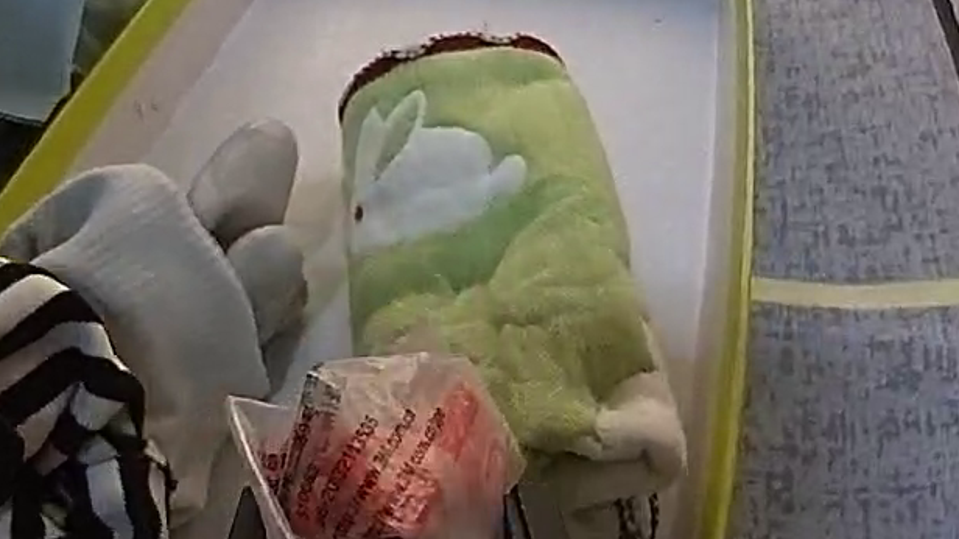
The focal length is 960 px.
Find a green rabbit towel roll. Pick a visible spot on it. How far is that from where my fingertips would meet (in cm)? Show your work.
Where the fingertips would meet: pixel (396, 532), depth ≈ 12.9 cm
Green rabbit towel roll: pixel (489, 245), depth ≈ 17.3 cm
Ahead = object depth − fingertip depth = 17.3 − 12.9 = 4.4 cm
Right of the fingertips ≈ 1.7 cm
Down from the fingertips ≈ -4.1 cm
Total distance = √(ahead² + right² + down²) = √(4.4² + 1.7² + (-4.1)²) = 6.2 cm
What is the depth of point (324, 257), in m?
0.220
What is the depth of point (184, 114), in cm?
26.3
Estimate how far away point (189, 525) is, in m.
0.168
